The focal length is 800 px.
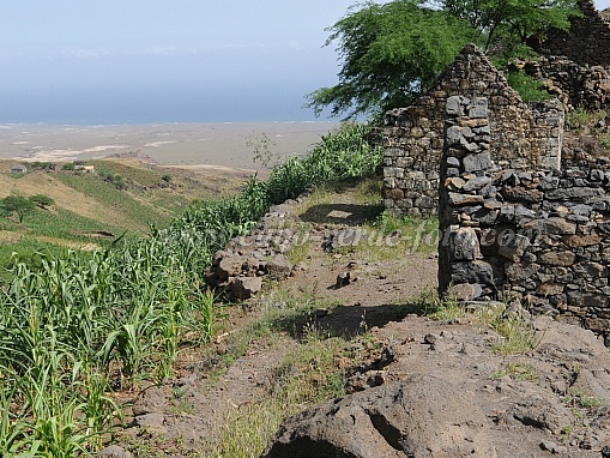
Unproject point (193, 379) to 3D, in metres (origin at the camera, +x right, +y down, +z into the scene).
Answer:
(-1.10, 1.49, 7.96)

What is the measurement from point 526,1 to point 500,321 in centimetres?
1669

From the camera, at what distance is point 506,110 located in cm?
1418

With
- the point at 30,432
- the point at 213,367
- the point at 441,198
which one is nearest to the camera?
the point at 30,432

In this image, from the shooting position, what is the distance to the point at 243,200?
17.3 m

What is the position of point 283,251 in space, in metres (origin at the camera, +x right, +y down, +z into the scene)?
(-0.34, 0.36, 13.04)

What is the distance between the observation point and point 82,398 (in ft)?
23.6

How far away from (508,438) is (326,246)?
8.34 m

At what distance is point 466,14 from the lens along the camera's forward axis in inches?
886

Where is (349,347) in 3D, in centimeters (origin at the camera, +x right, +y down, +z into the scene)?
(43, 112, 754)

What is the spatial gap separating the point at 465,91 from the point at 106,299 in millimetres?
8194

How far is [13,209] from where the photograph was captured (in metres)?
40.1

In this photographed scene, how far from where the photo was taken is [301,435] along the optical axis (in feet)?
11.8

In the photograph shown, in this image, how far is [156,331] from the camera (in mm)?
8754

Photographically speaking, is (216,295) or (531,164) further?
(531,164)

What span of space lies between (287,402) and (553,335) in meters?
2.51

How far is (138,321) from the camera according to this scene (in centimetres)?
831

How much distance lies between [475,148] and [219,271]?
402 centimetres

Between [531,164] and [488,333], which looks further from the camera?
[531,164]

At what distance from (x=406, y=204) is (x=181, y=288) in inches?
241

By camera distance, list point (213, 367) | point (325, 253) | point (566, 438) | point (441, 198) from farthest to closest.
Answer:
point (325, 253) → point (441, 198) → point (213, 367) → point (566, 438)

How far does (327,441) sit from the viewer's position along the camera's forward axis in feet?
11.5

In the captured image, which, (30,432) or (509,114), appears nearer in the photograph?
(30,432)
